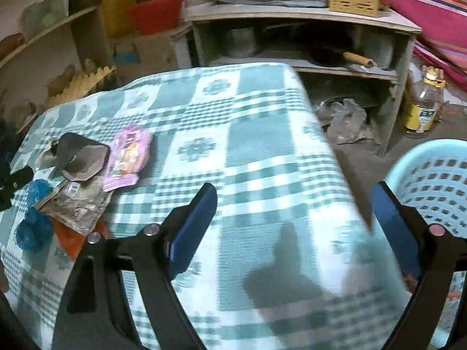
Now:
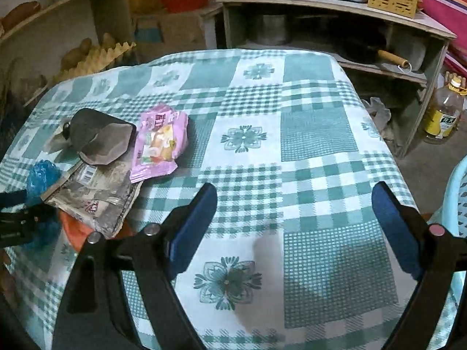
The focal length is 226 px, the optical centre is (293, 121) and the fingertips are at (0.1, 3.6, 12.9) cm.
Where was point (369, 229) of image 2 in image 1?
[299, 225]
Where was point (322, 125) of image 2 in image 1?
[265, 132]
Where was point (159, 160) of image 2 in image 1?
[126, 172]
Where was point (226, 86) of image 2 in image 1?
[186, 103]
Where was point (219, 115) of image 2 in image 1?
[178, 131]
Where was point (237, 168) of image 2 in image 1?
[188, 175]
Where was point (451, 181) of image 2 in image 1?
[389, 176]
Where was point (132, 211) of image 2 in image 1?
[105, 215]
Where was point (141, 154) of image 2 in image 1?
[112, 168]
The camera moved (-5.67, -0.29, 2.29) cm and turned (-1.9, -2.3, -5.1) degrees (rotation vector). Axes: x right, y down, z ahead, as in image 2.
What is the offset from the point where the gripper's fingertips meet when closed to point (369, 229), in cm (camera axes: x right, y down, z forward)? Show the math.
Same point in image 1: (299, 225)
Lens distortion: too large to triangulate
Depth by eye ≈ 15.9 cm
Right of the camera ≈ 6.1 cm
Down from the camera ≈ 8.7 cm
Offset = (right, down, depth) − fingertips = (6.1, 8.7, 15.9) − (0.1, 3.6, 12.9) = (6.0, 5.1, 3.0) cm
If I closed now, would that point be between the fingertips? no
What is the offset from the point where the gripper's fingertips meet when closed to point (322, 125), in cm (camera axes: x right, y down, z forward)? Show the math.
Same point in image 1: (265, 132)
Lens distortion: small
Corrected for the turn = (265, 132) rotated by (1.9, 2.3, 5.1) degrees = (274, 122)
Disparity in x = 274 − 322 = -48 px
Pixels from centre = 274 − 293 = -19 px
Depth = (focal length × move right − pixels from centre × move ahead) ÷ disparity = (226 × (-5.67) − (-19) × 2.29) ÷ (-48) = (-1281.42 − (-43.51)) ÷ (-48) = -1237.91 ÷ (-48) = 25.8 cm
Right of the camera = (x − centre x) × depth ÷ focal length = (322 − 293) × 25.8 ÷ 226 = 3.3 cm
Down from the camera = (y − centre y) × depth ÷ focal length = (125 − 121) × 25.8 ÷ 226 = 0.5 cm
Offset = (right, down, depth) − fingertips = (3.3, 0.5, 25.8) − (0.1, 3.6, 12.9) = (3.2, -3.1, 12.9) cm
If I closed now, would that point be between the fingertips? no
